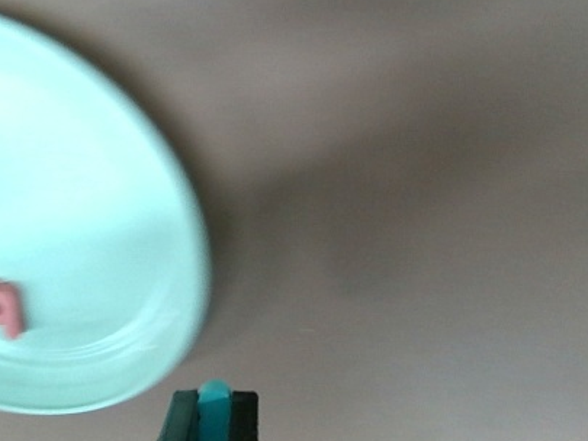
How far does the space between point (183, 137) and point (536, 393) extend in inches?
8.14

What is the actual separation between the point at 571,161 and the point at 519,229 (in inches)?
1.32

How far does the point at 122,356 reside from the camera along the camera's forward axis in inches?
10.43

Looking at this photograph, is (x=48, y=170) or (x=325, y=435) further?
(x=325, y=435)

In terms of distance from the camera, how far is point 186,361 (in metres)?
0.28

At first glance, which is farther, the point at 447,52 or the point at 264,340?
the point at 264,340

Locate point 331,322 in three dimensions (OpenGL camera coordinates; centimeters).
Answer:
(1.7, -4.8, -26.7)

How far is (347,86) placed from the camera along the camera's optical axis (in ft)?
0.69

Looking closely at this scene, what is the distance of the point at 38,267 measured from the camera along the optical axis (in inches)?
10.03

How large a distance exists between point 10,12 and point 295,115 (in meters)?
0.12

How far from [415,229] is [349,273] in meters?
0.04

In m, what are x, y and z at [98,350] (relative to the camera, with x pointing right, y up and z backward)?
(-0.096, -0.064, -0.270)

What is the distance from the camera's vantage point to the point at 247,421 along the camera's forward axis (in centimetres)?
14.2

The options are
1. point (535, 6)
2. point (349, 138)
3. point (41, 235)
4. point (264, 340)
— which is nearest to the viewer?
point (535, 6)

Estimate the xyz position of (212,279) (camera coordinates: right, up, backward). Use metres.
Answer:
(-0.038, -0.027, -0.258)

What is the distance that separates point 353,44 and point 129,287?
14.4 cm

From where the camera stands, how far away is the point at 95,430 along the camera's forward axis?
31.6 centimetres

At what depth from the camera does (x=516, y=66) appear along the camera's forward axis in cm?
20.6

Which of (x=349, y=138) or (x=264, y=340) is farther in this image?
(x=264, y=340)

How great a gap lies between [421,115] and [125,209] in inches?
4.98

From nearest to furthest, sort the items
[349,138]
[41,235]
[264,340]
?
[349,138]
[41,235]
[264,340]

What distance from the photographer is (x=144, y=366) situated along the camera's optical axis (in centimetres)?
25.9

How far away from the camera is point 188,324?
0.796ft
